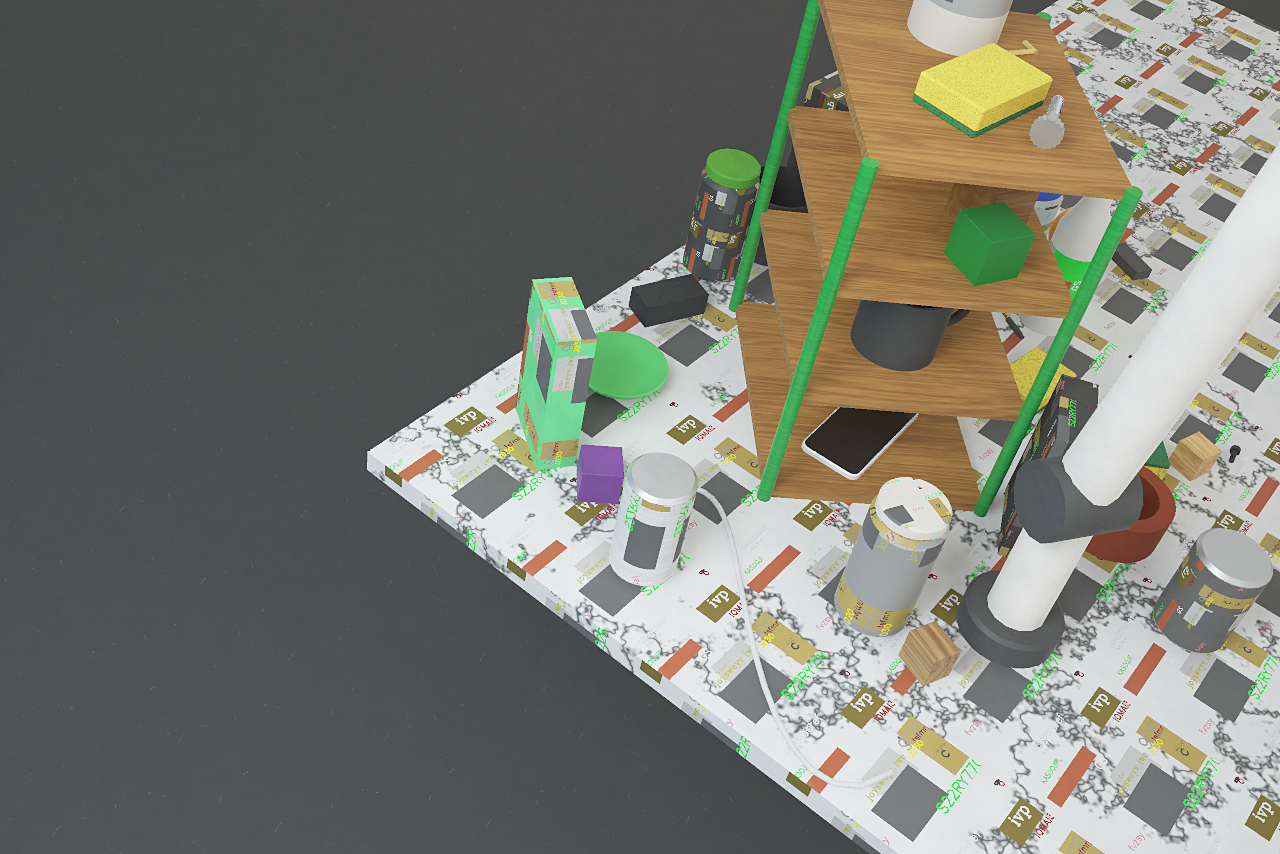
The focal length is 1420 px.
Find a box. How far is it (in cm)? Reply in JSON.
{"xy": [554, 372], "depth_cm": 134.0}
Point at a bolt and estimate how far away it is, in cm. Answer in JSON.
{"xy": [1049, 126], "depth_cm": 121.9}
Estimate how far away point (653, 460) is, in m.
1.295
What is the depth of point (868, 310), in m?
1.389
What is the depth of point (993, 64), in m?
1.268
